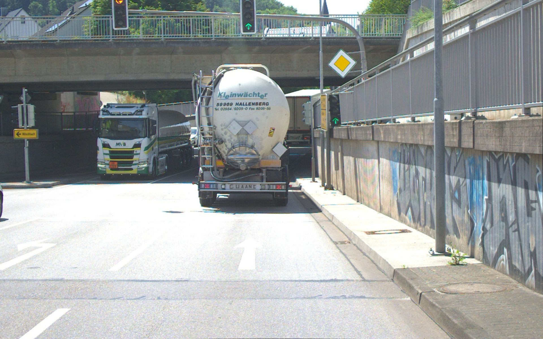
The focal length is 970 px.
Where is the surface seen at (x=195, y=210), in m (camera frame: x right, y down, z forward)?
(-1.97, 1.16, 25.75)

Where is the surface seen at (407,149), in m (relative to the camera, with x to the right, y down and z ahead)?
(2.62, -0.31, 18.39)

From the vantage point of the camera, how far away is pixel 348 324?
8.74 m

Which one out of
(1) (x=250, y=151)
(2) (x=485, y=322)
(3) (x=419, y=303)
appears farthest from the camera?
(1) (x=250, y=151)

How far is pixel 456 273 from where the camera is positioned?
11.1 m

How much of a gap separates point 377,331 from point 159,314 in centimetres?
219

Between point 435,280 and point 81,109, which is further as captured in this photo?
point 81,109

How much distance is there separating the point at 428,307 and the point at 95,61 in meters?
39.7

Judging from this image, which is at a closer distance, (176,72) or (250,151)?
(250,151)

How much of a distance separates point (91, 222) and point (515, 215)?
12825 mm

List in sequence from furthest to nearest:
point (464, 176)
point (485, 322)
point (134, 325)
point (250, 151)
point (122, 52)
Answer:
point (122, 52) > point (250, 151) > point (464, 176) > point (134, 325) > point (485, 322)

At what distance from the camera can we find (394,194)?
20.5 m

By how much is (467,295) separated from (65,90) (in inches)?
1995

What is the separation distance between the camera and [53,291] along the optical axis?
1086 centimetres

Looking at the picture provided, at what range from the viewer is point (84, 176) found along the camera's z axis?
1842 inches

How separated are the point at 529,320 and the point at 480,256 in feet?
13.6

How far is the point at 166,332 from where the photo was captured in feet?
27.4

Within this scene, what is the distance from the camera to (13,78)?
46.8 metres

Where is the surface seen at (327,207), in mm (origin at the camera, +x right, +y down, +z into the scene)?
(1556, 1108, 26042)

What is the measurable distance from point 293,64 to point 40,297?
129 ft

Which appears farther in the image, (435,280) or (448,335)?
(435,280)

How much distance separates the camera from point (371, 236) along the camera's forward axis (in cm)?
1618

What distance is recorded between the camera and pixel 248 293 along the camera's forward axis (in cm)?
1059
